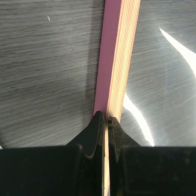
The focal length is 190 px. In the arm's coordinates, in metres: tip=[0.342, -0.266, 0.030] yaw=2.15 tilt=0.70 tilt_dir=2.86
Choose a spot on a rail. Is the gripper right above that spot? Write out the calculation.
Rail: at (119, 50)
Going straight down, the gripper lands at: (97, 110)
Gap right in the image ≈ 0.010 m
Gap up in the image ≈ 0.055 m
Image right, in the arm's axes = (cos(yaw), sin(yaw)) = (cos(2.15), sin(2.15)) = (-0.547, 0.837)
Image up, in the arm's axes = (-sin(yaw), cos(yaw)) = (-0.837, -0.547)
Move = gap right * image right + gap up * image up = 0.010 * (-0.547, 0.837) + 0.055 * (-0.837, -0.547) = (-0.052, -0.022) m
Target = tip + move = (0.342, -0.266) + (-0.052, -0.022) = (0.290, -0.288) m
Length of the move = sqrt((-0.052)^2 + (-0.022)^2) = 0.056 m
Lined up (within 0.02 m)? 0.056 >= 0.02, so no
